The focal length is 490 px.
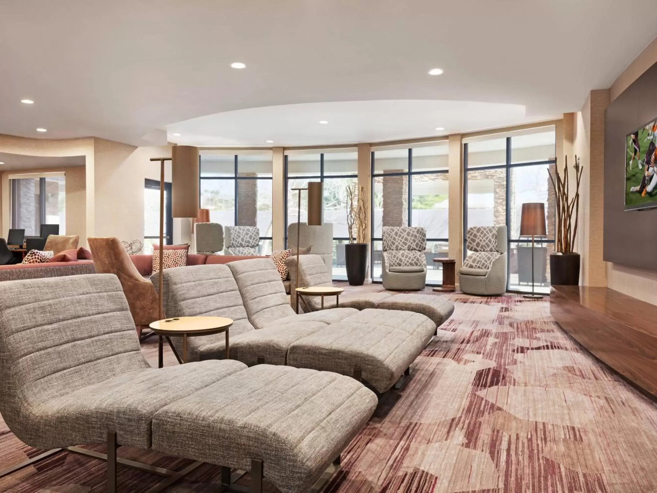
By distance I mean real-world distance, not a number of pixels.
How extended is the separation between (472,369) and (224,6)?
11.5 ft

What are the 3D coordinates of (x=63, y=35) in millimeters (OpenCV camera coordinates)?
(-2492, -1982, 4593)

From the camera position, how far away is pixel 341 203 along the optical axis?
37.2 ft

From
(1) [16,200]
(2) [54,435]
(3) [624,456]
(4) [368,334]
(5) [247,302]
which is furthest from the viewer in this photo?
(1) [16,200]

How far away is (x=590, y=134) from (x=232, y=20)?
15.0 ft

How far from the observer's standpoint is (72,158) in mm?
10063

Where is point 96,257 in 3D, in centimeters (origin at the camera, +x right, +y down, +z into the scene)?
(-214, 10, 449)

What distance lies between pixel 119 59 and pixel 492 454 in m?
5.15

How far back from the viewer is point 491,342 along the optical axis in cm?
470

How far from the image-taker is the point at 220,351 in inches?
116

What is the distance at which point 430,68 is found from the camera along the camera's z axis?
5.37 meters

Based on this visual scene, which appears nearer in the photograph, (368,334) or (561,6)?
(368,334)

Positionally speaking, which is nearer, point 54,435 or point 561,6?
point 54,435

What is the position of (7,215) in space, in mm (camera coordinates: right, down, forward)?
(-7975, -781, 12157)

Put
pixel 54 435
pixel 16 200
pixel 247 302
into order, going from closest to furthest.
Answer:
pixel 54 435 < pixel 247 302 < pixel 16 200

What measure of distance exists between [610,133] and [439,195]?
496 cm

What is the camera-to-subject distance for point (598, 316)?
3.86 metres

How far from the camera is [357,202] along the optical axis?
1099cm

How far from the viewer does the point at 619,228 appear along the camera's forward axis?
203 inches

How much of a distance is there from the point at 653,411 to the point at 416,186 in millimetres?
8114

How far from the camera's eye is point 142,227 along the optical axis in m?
10.5

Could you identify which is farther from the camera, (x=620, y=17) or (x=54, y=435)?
(x=620, y=17)

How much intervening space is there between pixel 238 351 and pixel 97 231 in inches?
296
